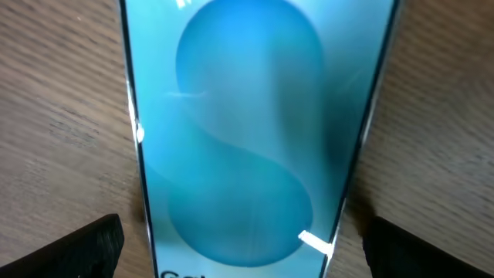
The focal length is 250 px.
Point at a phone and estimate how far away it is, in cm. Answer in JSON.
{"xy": [252, 70], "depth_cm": 7.0}
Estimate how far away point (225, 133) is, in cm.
7.8
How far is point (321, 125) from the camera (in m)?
0.077
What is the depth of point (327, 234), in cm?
9.4
